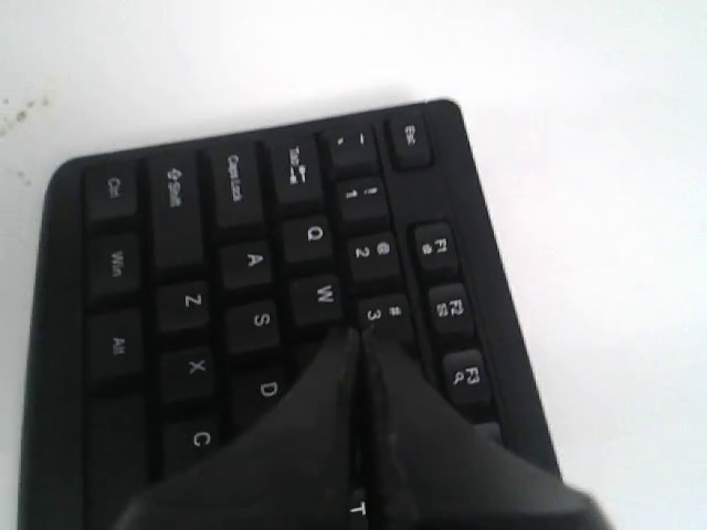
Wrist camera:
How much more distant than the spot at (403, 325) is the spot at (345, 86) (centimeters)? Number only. 5.2
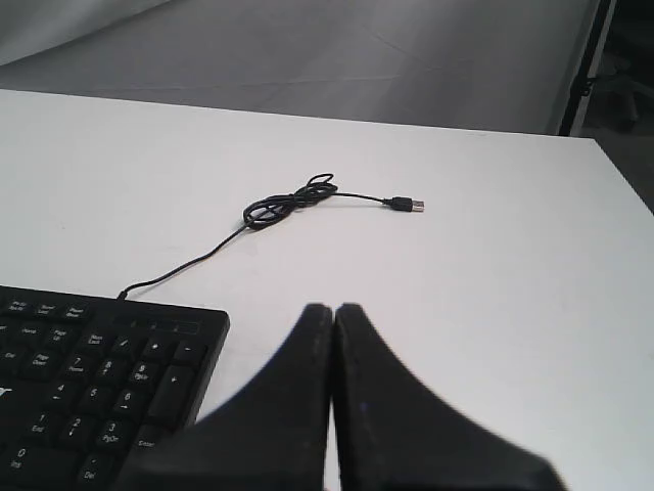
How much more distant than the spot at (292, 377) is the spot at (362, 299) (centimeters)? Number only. 31.8
